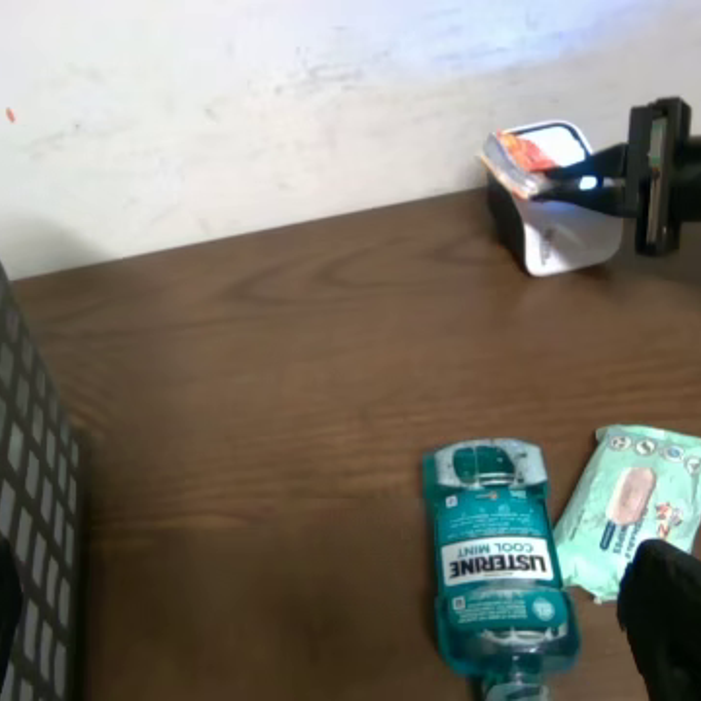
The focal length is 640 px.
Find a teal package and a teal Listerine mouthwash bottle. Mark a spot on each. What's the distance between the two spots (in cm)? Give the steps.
Teal package: pixel (653, 476), depth ≈ 37.1 cm
Teal Listerine mouthwash bottle: pixel (507, 629), depth ≈ 31.5 cm
Difference across the image ≈ 12.3 cm
Depth difference = 37.1 - 31.5 = 5.6 cm
Distance = √(difference across the image² + depth difference²) = √(12.3² + 5.6²) = 13.5 cm
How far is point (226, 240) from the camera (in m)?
0.671
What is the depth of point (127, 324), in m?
0.594
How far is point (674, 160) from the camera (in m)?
0.402
